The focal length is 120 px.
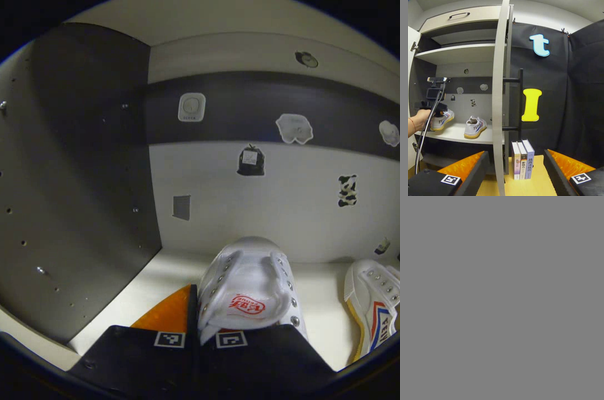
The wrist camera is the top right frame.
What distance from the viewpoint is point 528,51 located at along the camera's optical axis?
94.2cm

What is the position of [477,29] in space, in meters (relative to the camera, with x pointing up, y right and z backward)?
(0.421, -0.161, -0.493)

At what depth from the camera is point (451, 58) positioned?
1.906 ft

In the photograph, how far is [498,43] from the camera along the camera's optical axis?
0.16 meters

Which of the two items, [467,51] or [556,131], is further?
[556,131]

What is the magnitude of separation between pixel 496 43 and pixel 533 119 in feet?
2.99

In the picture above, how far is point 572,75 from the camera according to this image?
0.93 m

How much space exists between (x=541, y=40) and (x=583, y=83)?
0.61 meters

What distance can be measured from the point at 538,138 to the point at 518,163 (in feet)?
1.71

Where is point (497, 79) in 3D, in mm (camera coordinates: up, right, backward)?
(31, -13, -165)

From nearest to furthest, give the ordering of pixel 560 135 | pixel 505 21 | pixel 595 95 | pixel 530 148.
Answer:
pixel 505 21 < pixel 530 148 < pixel 595 95 < pixel 560 135

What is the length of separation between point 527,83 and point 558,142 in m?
0.77

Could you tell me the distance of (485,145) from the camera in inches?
27.55

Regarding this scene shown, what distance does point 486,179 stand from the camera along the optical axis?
0.47 metres

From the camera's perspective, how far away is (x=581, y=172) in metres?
0.06

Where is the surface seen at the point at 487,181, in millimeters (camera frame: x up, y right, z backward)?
(-521, -120, -458)

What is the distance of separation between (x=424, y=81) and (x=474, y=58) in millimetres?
353

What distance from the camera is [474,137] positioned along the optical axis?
45.6cm

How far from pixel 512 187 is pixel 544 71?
1060 millimetres

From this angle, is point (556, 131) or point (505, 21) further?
point (556, 131)

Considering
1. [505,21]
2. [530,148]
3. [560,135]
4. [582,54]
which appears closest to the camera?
[505,21]

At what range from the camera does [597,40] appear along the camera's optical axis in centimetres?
56.6

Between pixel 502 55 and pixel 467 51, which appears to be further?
pixel 467 51
